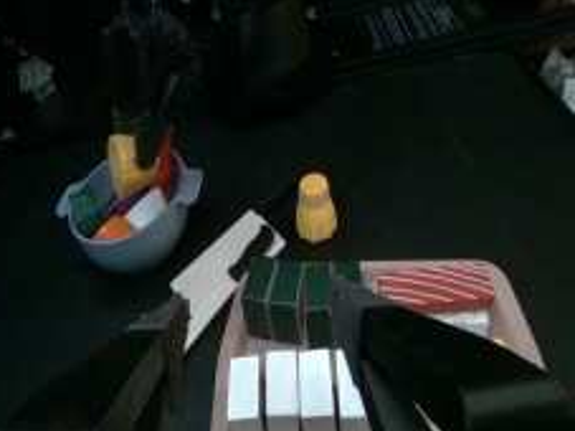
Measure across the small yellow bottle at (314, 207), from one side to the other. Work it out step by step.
Physical span ≈ 3.6 cm
Edges: (297, 207), (335, 207)
Span in pixels = 335 - 297 = 38 px
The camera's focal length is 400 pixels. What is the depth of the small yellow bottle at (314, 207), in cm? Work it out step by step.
Distance from the camera = focal length * physical span / span in pixels = 400 * 3.6 / 38 = 37.9 cm
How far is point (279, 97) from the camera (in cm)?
51.6
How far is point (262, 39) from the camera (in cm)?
51.5
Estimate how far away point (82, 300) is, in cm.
41.2
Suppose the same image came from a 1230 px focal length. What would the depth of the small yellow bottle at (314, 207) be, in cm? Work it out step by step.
Distance from the camera = focal length * physical span / span in pixels = 1230 * 3.6 / 38 = 116.5 cm
